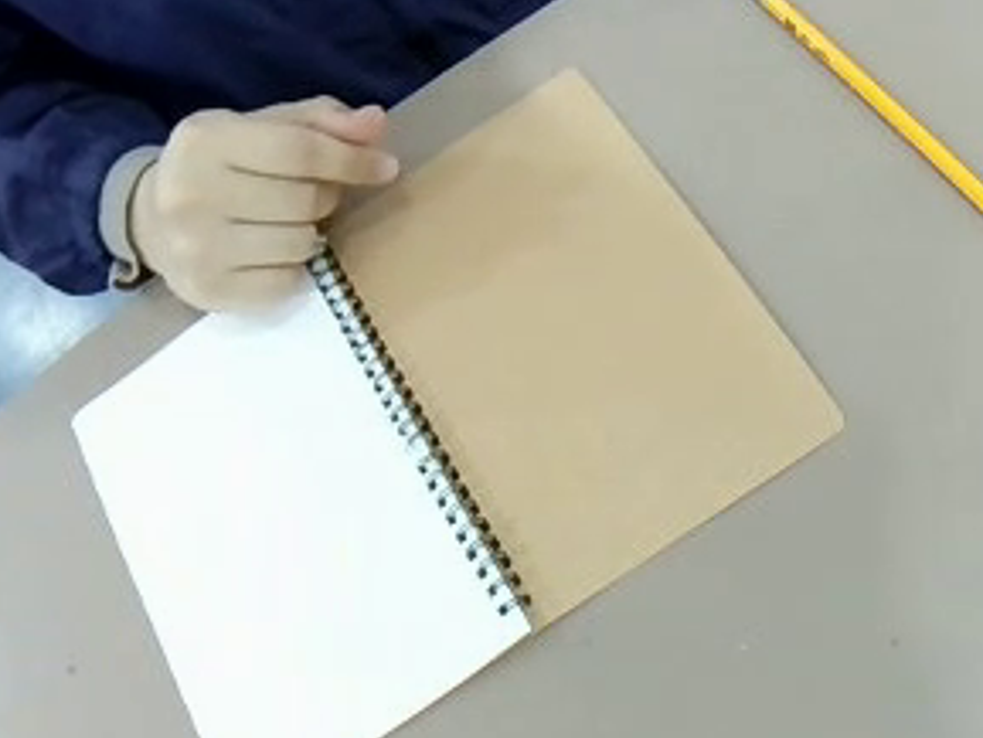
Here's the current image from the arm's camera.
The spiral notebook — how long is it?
About 27.5 centimetres.
